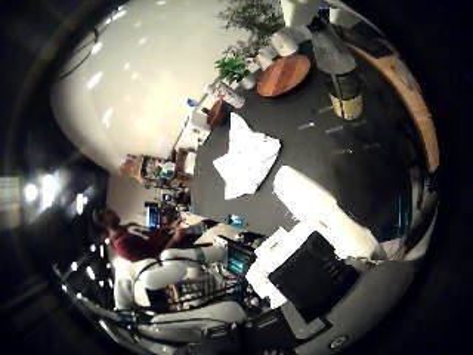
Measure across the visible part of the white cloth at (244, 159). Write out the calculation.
Actual span ≈ 27.3 cm
Edge pixels: (230, 199), (255, 132)
Apparent span = √((255 - 230)² + (199 - 132)²) = 72 px
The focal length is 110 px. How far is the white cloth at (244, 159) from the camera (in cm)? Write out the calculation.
Distance from the camera = focal length · actual span / apparent span = 110 · 27.3 / 72 = 41.7 cm
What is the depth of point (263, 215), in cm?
34.3
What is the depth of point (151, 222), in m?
3.37
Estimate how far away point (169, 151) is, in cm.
172.9
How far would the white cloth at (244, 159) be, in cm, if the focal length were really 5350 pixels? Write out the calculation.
Distance from the camera = focal length · actual span / apparent span = 5350 · 27.3 / 72 = 2028.5 cm
